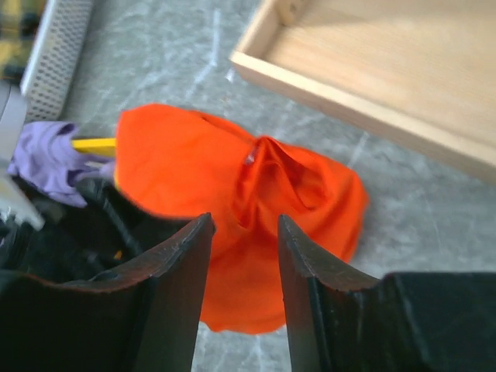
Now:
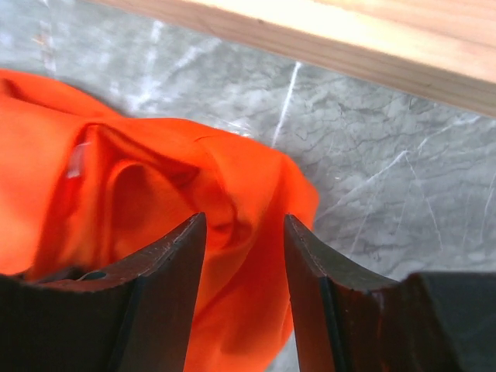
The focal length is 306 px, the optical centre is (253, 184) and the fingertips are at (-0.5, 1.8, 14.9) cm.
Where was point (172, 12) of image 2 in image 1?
[302, 98]
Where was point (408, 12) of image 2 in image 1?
[430, 117]
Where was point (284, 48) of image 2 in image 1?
[361, 124]
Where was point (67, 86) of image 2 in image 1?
[234, 125]
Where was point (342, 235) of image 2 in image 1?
[378, 233]
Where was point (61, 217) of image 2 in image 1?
[241, 181]
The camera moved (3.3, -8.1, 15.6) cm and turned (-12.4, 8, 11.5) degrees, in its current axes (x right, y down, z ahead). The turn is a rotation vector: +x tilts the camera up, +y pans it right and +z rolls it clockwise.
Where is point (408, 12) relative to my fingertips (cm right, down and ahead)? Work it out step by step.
Same point in image 1: (430, 117)
Lens distortion: small
Without the rotation = (430, 117) rotated by (12.4, -8, -11.5) degrees = (366, 19)
Shift in x = 366 - 408 = -42 px
Pixels from centre = 366 - 253 = 113 px
Depth = (focal length * move right - pixels from centre * move ahead) / shift = (306 * 3.3 - 113 * 15.6) / (-42) = (1009.8 - 1762.8) / (-42) = -753 / (-42) = 17.9 cm
Right of the camera ≈ 9.2 cm
Down from the camera ≈ -10.2 cm
From the fingertips = (right, down, depth) - fingertips = (9.2, -10.2, 17.9) - (-0.5, 1.8, 14.9) = (9.7, -12.0, 3.0) cm
If I closed now, would that point be between the fingertips? no
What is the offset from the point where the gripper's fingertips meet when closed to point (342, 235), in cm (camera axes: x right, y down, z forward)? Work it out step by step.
Same point in image 1: (378, 233)
Lens distortion: small
Without the rotation = (378, 233) rotated by (12.4, -8, -11.5) degrees = (331, 146)
Shift in y = 146 - 235 = -89 px
Pixels from centre = 146 - 184 = -38 px
Depth = (focal length * move down - pixels from centre * move ahead) / shift = (306 * (-8.1) - (-38) * 15.6) / (-89) = (-2478.6 - (-592.8)) / (-89) = -1885.8 / (-89) = 21.2 cm
Right of the camera = (x - centre x) * depth / focal length = (342 - 253) * 21.2 / 306 = 6.2 cm
Down from the camera = (y - centre y) * depth / focal length = (235 - 184) * 21.2 / 306 = 3.5 cm
From the fingertips = (right, down, depth) - fingertips = (6.2, 3.5, 21.2) - (-0.5, 1.8, 14.9) = (6.7, 1.7, 6.3) cm
If I closed now, would that point be between the fingertips? no
